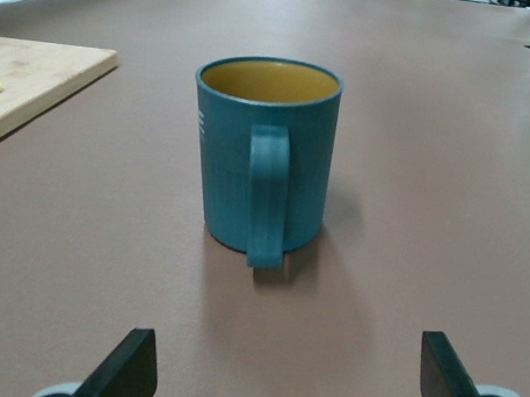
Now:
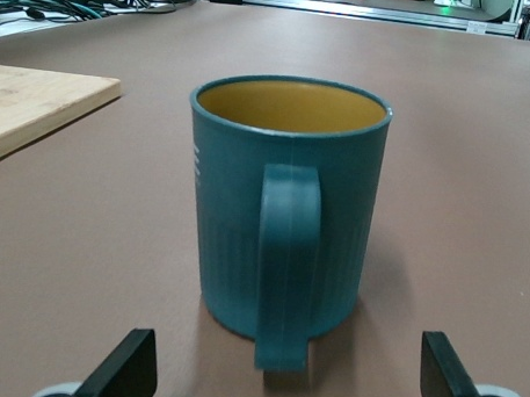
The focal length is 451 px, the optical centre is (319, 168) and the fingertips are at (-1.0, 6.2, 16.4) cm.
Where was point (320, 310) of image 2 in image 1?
[292, 229]
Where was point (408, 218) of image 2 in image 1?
[367, 168]
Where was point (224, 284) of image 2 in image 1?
[223, 212]
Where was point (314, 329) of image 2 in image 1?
[288, 244]
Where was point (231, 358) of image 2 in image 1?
[229, 265]
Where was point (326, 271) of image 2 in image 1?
[296, 201]
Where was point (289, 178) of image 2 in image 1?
[268, 134]
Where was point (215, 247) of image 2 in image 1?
[216, 186]
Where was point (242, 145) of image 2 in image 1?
[235, 112]
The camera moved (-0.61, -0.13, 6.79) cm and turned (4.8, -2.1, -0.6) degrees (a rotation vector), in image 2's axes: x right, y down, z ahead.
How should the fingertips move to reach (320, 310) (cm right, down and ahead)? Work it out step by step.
Same point in image 1: (292, 229)
Lens distortion: small
Corrected for the turn = (292, 229) rotated by (-4.8, 2.1, 0.6) degrees = (307, 268)
Disparity in y = 268 − 310 = -42 px
Pixels from centre = 268 − 168 = 100 px
Depth = (focal length × move down − pixels from centre × move ahead) ÷ disparity = (451 × (-0.13) − 100 × 6.79) ÷ (-42) = (-58.63 − 679) ÷ (-42) = -737.63 ÷ (-42) = 17.6 cm
Right of the camera = (x − centre x) × depth ÷ focal length = (320 − 319) × 17.6 ÷ 451 = 0.0 cm
Down from the camera = (y − centre y) × depth ÷ focal length = (310 − 168) × 17.6 ÷ 451 = 5.5 cm
Offset = (right, down, depth) − fingertips = (0.0, 5.5, 17.6) − (-1.0, 6.2, 16.4) = (1.0, -0.7, 1.2) cm
Between the fingers? maybe
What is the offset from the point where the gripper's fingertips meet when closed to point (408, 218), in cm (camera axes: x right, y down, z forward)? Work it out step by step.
Same point in image 1: (367, 168)
Lens distortion: small
Corrected for the turn = (367, 168) rotated by (-4.8, 2.1, 0.6) degrees = (384, 207)
Disparity in x = 384 − 408 = -24 px
Pixels from centre = 384 − 319 = 65 px
Depth = (focal length × move right − pixels from centre × move ahead) ÷ disparity = (451 × (-0.61) − 65 × 6.79) ÷ (-24) = (-275.11 − 441.35) ÷ (-24) = -716.46 ÷ (-24) = 29.9 cm
Right of the camera = (x − centre x) × depth ÷ focal length = (408 − 319) × 29.9 ÷ 451 = 5.9 cm
Down from the camera = (y − centre y) × depth ÷ focal length = (218 − 168) × 29.9 ÷ 451 = 3.3 cm
Offset = (right, down, depth) − fingertips = (5.9, 3.3, 29.9) − (-1.0, 6.2, 16.4) = (6.9, -2.9, 13.5) cm
Between the fingers? no
